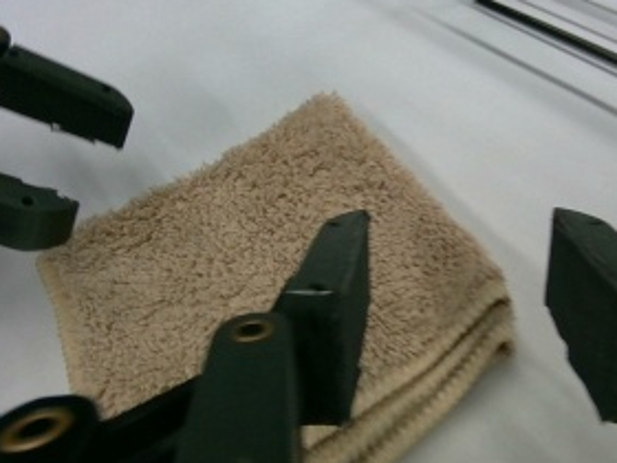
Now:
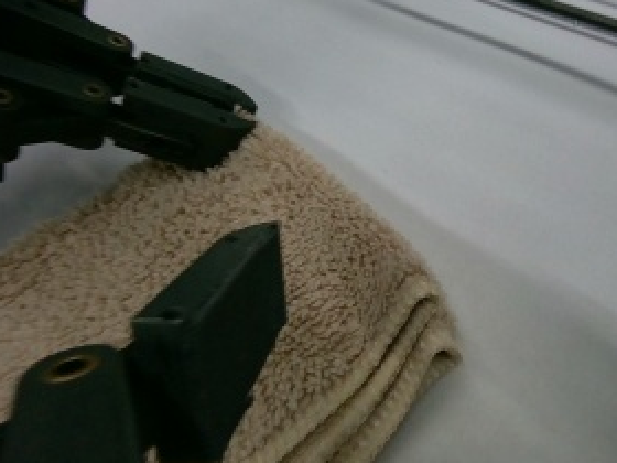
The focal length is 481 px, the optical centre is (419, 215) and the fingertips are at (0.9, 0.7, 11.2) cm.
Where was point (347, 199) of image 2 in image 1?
[435, 206]
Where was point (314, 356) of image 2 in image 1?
[395, 334]
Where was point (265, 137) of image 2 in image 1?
[363, 140]
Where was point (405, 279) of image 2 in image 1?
[485, 281]
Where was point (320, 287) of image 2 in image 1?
[404, 278]
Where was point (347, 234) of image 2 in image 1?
[433, 236]
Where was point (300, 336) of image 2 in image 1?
[384, 315]
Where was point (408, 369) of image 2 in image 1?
[476, 354]
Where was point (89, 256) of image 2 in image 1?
[197, 223]
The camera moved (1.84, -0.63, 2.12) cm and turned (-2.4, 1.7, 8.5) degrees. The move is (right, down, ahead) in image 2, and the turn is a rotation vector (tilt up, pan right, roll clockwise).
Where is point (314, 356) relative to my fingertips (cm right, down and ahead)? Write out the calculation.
Same point in image 1: (395, 334)
Lens distortion: small
Corrected for the turn = (395, 334) rotated by (2.4, -1.7, -8.5) degrees = (397, 316)
Shift in x = 397 - 314 = 83 px
Pixels from centre = 397 - 419 = -22 px
Depth = (focal length * move right - pixels from centre * move ahead) / shift = (481 * 1.84 - (-22) * 2.12) / 83 = (885.04 - (-46.64)) / 83 = 931.68 / 83 = 11.2 cm
Right of the camera = (x - centre x) * depth / focal length = (314 - 419) * 11.2 / 481 = -2.4 cm
Down from the camera = (y - centre y) * depth / focal length = (356 - 215) * 11.2 / 481 = 3.3 cm
From the fingertips = (right, down, depth) - fingertips = (-2.4, 3.3, 11.2) - (0.9, 0.7, 11.2) = (-3.3, 2.6, 0.0) cm
If I closed now, would that point be between the fingertips? no
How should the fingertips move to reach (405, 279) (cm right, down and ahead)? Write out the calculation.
Same point in image 1: (485, 281)
Lens distortion: small
Corrected for the turn = (485, 281) rotated by (2.4, -1.7, -8.5) degrees = (478, 251)
Shift in x = 478 - 405 = 73 px
Pixels from centre = 478 - 419 = 59 px
Depth = (focal length * move right - pixels from centre * move ahead) / shift = (481 * 1.84 - 59 * 2.12) / 73 = (885.04 - 125.08) / 73 = 759.96 / 73 = 10.4 cm
Right of the camera = (x - centre x) * depth / focal length = (405 - 419) * 10.4 / 481 = -0.3 cm
Down from the camera = (y - centre y) * depth / focal length = (279 - 215) * 10.4 / 481 = 1.4 cm
From the fingertips = (right, down, depth) - fingertips = (-0.3, 1.4, 10.4) - (0.9, 0.7, 11.2) = (-1.2, 0.7, -0.8) cm
If I closed now, would that point be between the fingertips? yes
